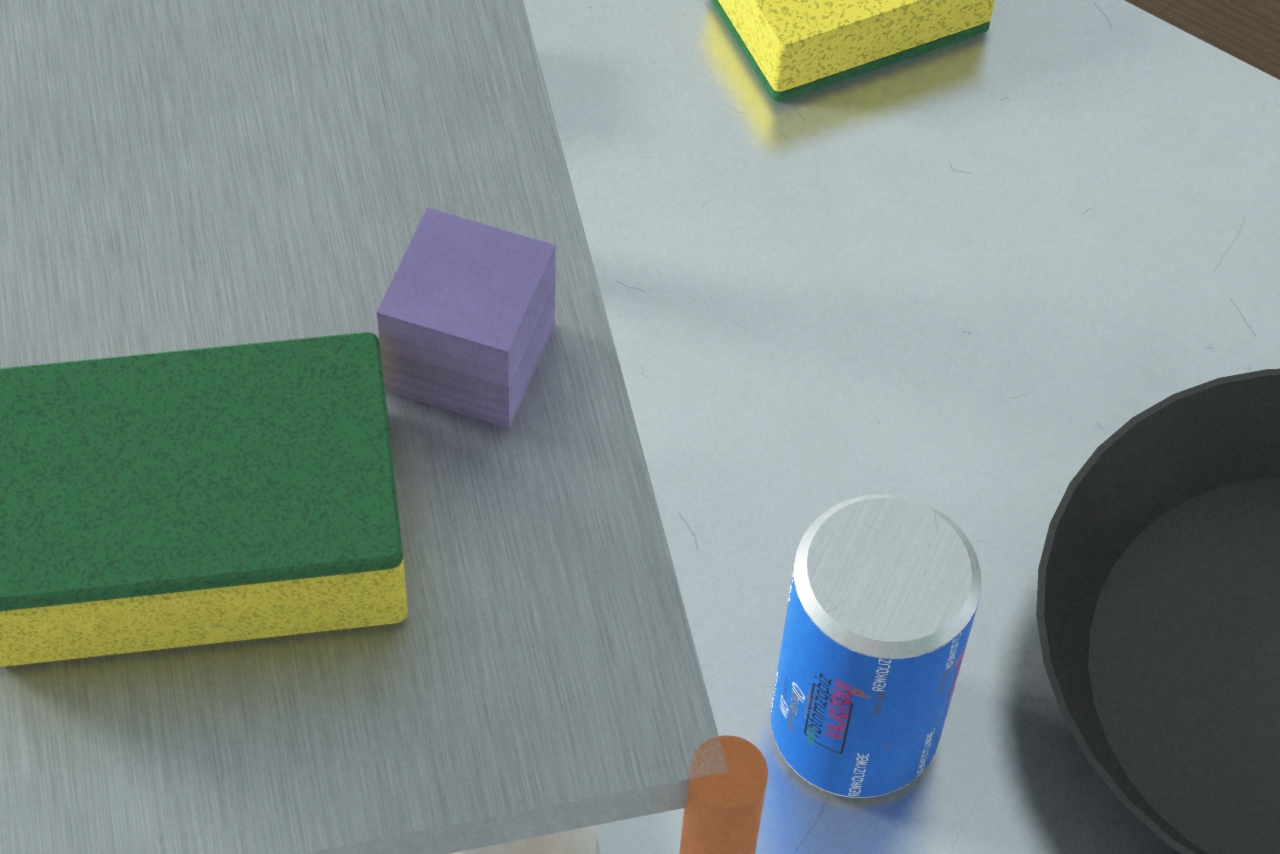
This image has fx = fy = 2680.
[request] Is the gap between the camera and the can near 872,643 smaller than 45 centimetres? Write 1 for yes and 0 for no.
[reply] 0
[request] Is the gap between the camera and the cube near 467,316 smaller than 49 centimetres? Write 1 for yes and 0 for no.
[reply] 0
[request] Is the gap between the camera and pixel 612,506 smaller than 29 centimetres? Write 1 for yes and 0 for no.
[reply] 0
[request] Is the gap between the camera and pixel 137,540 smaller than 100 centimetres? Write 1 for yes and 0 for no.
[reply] 1
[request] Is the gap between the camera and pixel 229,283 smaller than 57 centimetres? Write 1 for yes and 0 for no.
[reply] 0
